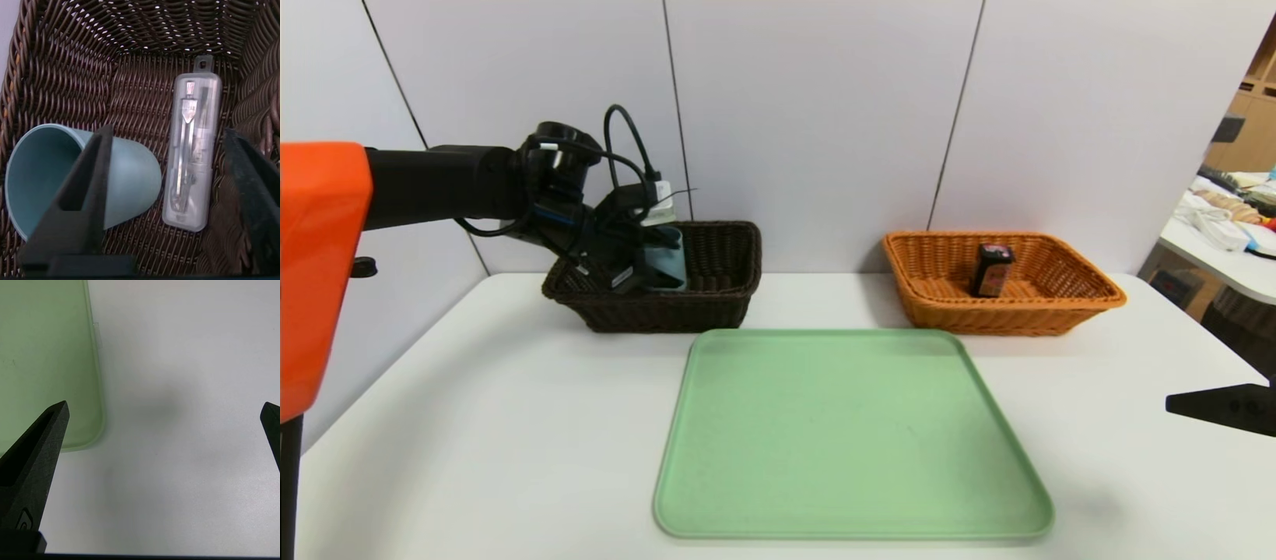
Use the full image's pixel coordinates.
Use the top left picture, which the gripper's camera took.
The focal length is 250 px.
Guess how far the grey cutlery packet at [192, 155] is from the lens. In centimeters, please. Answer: 21.5 cm
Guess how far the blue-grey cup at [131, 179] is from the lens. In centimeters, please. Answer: 17.4 cm
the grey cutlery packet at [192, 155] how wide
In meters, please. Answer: 0.039 m
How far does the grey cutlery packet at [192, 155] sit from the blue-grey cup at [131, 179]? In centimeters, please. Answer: 6.6 cm
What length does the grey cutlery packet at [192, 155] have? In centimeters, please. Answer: 15.4 cm
